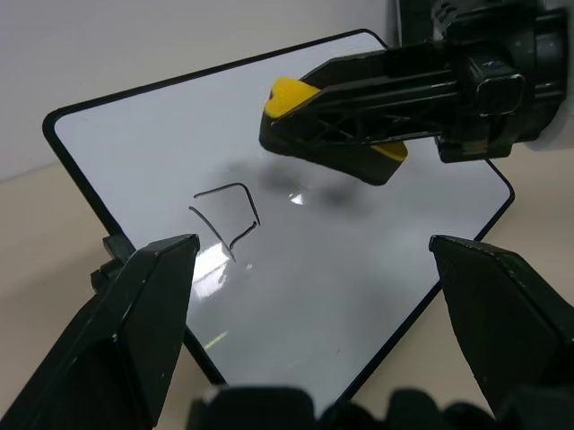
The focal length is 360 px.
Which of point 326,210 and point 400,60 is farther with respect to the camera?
point 326,210

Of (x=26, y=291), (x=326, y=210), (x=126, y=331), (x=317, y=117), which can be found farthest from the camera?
(x=26, y=291)

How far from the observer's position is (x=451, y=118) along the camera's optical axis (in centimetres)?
12.9

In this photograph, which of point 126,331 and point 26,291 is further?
point 26,291

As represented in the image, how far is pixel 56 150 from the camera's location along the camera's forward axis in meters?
0.170

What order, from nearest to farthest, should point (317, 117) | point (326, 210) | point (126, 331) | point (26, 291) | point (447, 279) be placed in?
point (126, 331)
point (447, 279)
point (317, 117)
point (326, 210)
point (26, 291)

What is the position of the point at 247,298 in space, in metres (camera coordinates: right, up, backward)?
(-0.020, -0.039, -0.172)

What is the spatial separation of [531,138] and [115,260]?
18.0 cm

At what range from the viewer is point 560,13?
119 millimetres

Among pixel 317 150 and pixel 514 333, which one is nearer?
pixel 514 333

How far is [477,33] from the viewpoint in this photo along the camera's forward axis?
122mm

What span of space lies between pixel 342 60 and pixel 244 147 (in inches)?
3.01

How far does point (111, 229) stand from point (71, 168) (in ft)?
0.122

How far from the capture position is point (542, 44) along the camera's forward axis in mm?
119

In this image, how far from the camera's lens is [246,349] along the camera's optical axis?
161mm

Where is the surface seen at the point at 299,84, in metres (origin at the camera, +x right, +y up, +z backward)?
(0.005, 0.062, -0.163)

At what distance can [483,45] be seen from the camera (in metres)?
0.122

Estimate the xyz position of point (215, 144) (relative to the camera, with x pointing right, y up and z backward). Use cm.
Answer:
(-4.2, 4.2, -20.3)

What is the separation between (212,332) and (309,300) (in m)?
0.051

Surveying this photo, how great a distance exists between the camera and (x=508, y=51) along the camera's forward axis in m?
0.119

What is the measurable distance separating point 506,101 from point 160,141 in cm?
16.0

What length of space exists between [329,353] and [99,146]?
15.5 cm

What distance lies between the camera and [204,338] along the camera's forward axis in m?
0.157
